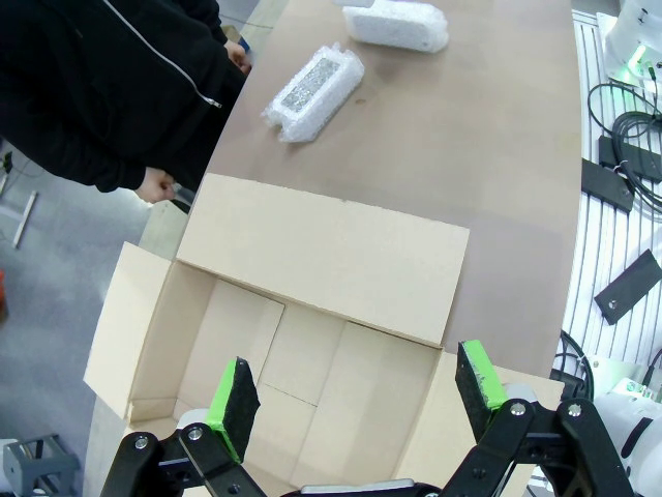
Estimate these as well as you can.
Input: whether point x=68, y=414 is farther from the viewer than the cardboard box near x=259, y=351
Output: yep
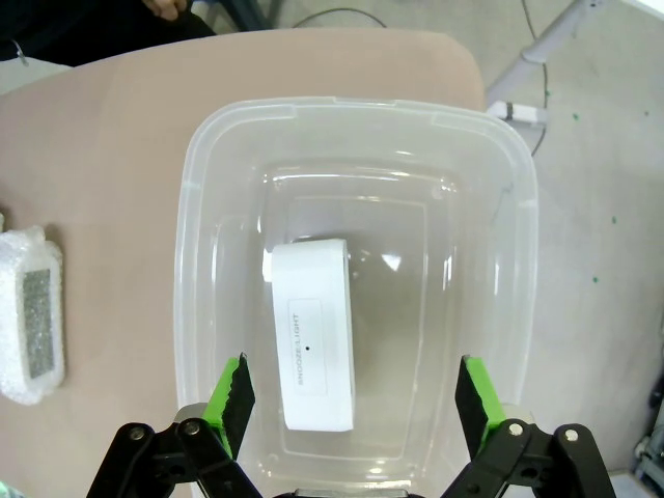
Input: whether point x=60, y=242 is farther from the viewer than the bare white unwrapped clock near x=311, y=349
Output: yep
